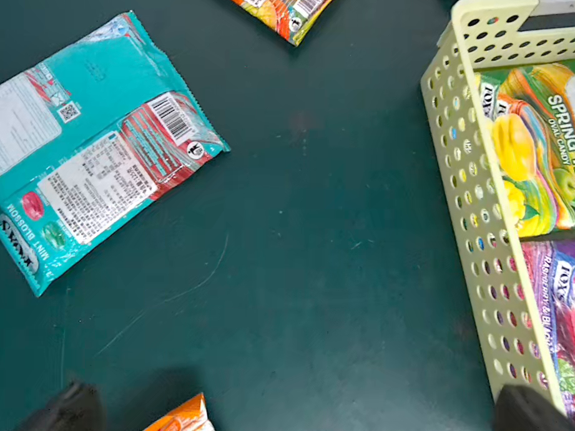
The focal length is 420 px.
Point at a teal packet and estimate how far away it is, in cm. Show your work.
Position in the image: (65, 148)
Edge pixels: (31, 68), (130, 218)
Apparent size = √((130 - 31)² + (218 - 68)²) = 180 px
Physical size ≈ 12.4 cm
Depth = focal length × physical size / apparent size = 420 × 12.4 / 180 = 28.9 cm
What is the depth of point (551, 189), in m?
0.307
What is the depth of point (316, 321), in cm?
28.8
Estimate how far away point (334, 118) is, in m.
0.328
